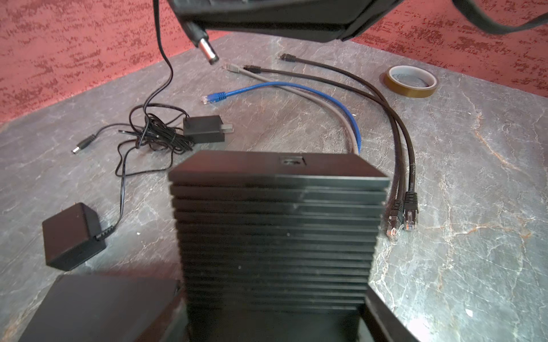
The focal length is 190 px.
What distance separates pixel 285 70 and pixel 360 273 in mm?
431

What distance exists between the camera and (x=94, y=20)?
36.4cm

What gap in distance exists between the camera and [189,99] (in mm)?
363

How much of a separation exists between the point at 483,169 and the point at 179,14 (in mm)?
372

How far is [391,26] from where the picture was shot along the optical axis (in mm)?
498

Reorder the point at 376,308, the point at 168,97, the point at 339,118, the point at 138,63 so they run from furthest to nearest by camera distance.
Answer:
1. the point at 138,63
2. the point at 168,97
3. the point at 339,118
4. the point at 376,308

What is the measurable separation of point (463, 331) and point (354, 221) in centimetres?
19.9

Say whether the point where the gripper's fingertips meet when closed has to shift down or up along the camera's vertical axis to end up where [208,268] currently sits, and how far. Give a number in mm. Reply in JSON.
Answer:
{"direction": "up", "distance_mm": 20}

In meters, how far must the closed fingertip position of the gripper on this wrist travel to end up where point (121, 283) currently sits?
0.143

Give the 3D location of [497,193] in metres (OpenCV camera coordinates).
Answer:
(0.276, 0.027, 0.236)

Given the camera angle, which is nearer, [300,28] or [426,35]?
[300,28]

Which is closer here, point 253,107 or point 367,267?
point 367,267

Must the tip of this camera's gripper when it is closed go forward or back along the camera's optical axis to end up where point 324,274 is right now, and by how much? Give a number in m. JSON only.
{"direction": "back", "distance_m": 0.031}

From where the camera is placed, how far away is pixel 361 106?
1.132 ft

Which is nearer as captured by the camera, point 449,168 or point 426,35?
point 449,168

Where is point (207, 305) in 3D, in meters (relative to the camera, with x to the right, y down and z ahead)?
(-0.022, 0.044, 0.067)

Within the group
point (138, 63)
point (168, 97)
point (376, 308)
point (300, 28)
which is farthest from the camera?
point (138, 63)

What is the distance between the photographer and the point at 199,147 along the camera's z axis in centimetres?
28.7

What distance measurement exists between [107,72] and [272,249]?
1.811ft

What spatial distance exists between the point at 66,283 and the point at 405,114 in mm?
466

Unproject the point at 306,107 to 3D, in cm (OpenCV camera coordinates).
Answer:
(6.1, -10.3, 34.4)

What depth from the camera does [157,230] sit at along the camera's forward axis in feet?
0.693

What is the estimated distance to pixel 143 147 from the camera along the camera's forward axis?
0.945 ft

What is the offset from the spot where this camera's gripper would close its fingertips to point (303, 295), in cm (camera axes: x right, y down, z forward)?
(1.2, -1.1, -2.9)

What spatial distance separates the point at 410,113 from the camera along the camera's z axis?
1.083 feet

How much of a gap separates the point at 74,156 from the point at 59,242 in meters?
0.157

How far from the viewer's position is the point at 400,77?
0.383m
